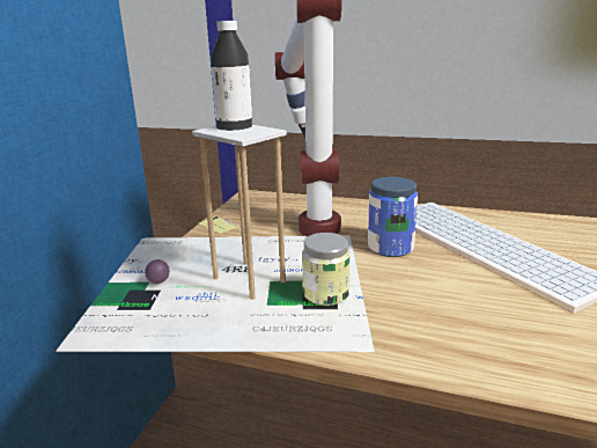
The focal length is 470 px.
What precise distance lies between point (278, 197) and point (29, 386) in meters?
0.769

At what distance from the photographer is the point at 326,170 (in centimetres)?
93.1

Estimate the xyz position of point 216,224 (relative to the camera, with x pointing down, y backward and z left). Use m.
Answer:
(-0.001, -1.064, 0.188)

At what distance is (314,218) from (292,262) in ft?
0.442

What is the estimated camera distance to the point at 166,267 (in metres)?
0.812

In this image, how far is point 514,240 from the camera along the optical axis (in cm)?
91.7

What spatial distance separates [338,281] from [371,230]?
0.199m

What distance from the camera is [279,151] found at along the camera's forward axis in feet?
2.385

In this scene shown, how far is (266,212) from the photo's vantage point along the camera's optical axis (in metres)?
1.124

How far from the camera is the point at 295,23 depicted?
0.906m

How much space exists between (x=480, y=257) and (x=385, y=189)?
21.1cm

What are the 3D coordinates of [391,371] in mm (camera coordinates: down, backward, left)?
(188, -614, -119)

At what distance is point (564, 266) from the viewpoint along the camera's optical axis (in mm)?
818

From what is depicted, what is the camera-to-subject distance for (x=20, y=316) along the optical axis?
3.298ft

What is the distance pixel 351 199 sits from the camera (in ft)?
3.904

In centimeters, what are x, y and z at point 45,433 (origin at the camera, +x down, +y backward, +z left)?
(50.0, -111.7, 60.6)
